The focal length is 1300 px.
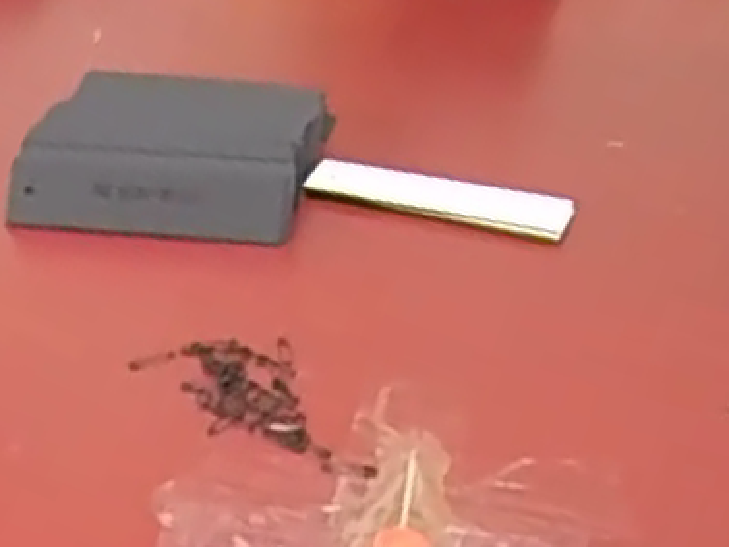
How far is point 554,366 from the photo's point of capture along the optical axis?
0.510 meters

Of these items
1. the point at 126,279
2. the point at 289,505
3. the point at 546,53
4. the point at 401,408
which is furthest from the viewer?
the point at 546,53

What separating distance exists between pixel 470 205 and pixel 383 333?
12.3 cm

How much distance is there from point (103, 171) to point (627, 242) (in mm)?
244

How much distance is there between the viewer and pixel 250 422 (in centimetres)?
47.2

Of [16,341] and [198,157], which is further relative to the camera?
[198,157]

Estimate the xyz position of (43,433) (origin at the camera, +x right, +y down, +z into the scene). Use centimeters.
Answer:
(-11.4, 5.7, 46.2)

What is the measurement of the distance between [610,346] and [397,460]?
0.393 feet

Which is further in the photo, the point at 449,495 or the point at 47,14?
the point at 47,14

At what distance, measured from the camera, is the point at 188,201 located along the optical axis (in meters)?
0.594

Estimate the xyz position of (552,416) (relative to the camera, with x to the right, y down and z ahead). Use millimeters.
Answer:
(70, 53, 479)

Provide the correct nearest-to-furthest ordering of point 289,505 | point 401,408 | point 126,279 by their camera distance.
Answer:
1. point 289,505
2. point 401,408
3. point 126,279

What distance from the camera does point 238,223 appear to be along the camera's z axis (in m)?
0.591

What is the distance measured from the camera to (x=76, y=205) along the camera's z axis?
593 millimetres

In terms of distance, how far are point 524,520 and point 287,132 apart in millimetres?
267

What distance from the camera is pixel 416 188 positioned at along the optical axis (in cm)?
63.3

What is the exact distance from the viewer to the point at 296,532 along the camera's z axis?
1.382 ft

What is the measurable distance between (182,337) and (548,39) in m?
0.490

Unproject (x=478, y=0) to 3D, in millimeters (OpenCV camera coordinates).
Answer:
(83, -198, 945)

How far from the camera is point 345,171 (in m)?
0.643

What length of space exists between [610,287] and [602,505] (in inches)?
5.95

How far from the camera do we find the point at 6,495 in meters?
0.435

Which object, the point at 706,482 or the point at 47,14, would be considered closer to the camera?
the point at 706,482
